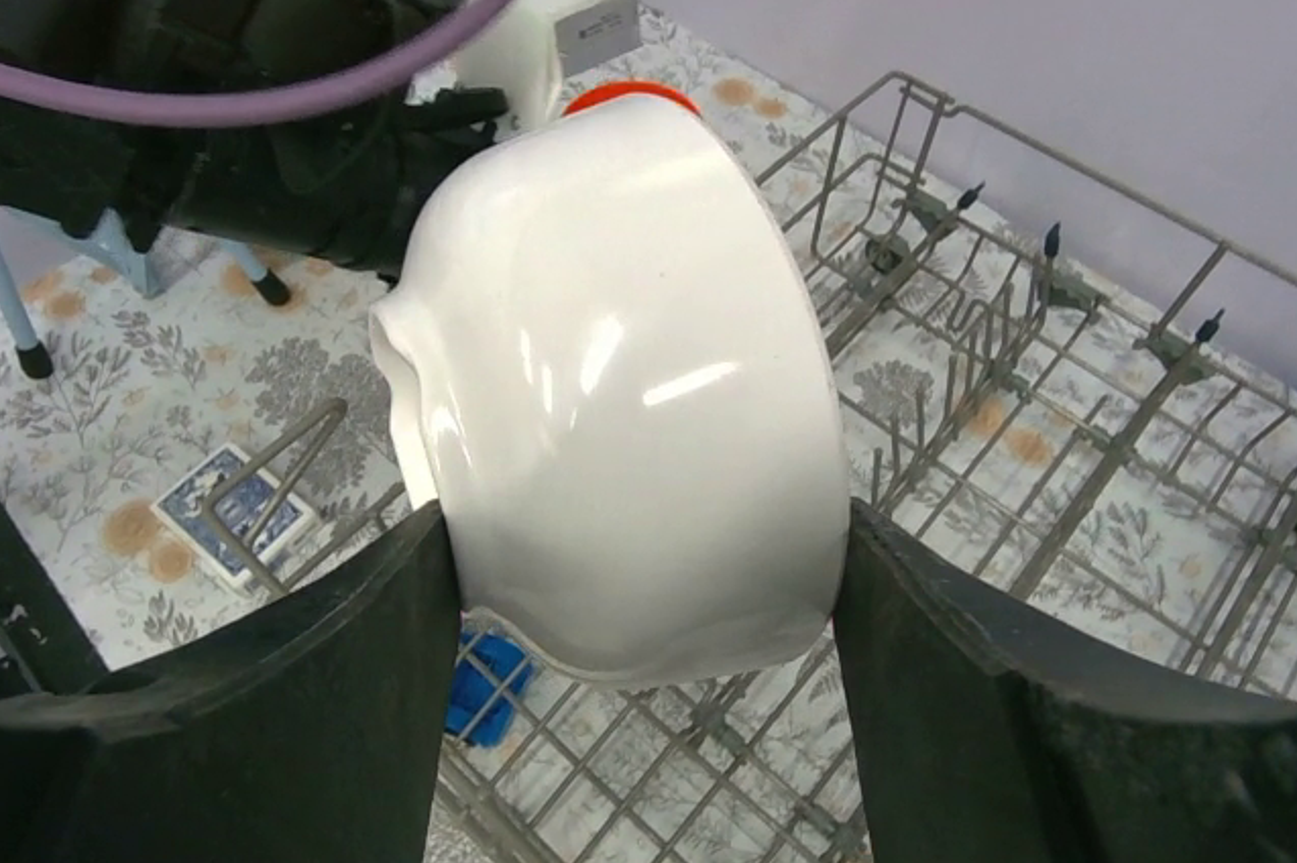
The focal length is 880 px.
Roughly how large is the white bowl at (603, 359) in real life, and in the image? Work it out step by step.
Actual size ~ 8.8 cm
Opposite edges: (534, 132), (690, 678)
Size in pixels = sqrt((690 - 534)**2 + (678 - 132)**2) = 568 px
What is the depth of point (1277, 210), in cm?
56.7
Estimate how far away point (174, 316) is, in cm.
66.9
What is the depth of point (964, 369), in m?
0.641
